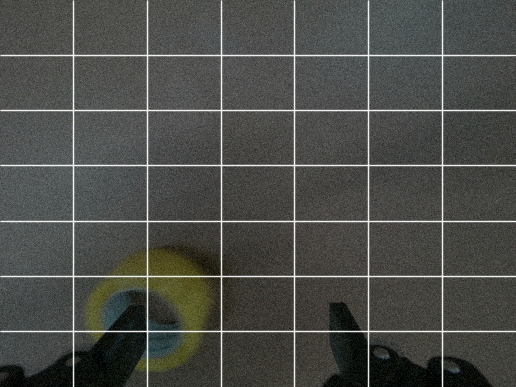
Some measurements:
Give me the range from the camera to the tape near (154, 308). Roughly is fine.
32 centimeters
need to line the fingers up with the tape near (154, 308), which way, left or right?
left
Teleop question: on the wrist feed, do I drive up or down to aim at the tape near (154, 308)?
down
